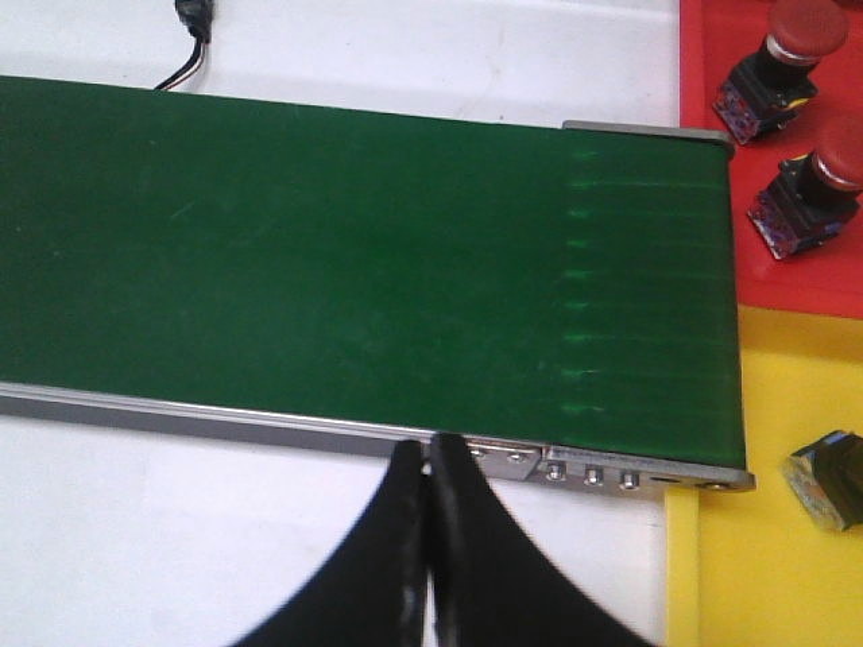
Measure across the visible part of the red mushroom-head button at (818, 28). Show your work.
Actual size ≈ 3.6 cm
Edges: (769, 28), (847, 28)
Apparent size = 847 - 769 = 78 px
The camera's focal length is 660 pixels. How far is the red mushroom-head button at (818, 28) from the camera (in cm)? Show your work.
Distance from the camera = focal length × actual size / apparent size = 660 × 3.6 / 78 = 30.5 cm
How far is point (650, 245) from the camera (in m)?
0.286
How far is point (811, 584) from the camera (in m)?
0.295
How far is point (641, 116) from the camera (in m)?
0.396
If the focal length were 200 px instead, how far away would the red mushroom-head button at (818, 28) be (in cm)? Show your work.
Distance from the camera = focal length × actual size / apparent size = 200 × 3.6 / 78 = 9.2 cm
